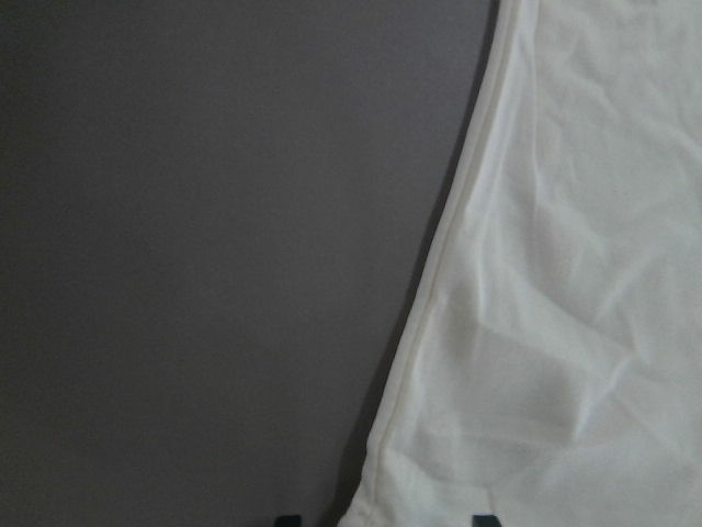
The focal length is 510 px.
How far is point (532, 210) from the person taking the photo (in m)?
0.17

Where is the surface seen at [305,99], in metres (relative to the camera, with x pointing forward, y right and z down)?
(0.156, -0.014, -0.051)

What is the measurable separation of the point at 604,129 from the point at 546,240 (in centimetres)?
4.6

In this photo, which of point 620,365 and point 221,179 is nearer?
point 221,179

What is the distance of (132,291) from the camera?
144mm

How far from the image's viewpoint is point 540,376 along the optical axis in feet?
0.56

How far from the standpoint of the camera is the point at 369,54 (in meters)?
0.16

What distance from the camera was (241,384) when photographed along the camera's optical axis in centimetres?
15.2

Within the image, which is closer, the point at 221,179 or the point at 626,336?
the point at 221,179

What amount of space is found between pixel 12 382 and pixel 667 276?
214mm

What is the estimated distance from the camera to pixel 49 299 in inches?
5.49

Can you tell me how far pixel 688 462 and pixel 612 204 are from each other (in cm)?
10.0

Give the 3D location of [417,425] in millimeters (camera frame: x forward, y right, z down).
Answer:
(161, 21, 50)

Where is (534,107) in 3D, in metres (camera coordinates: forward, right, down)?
(0.174, 0.063, -0.054)

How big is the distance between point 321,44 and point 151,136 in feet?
0.19

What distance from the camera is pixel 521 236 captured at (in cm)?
17.3

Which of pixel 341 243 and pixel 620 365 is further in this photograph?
pixel 620 365

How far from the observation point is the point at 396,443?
0.16 metres

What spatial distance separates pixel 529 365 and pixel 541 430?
2.3 centimetres

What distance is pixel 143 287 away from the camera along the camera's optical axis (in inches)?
5.71
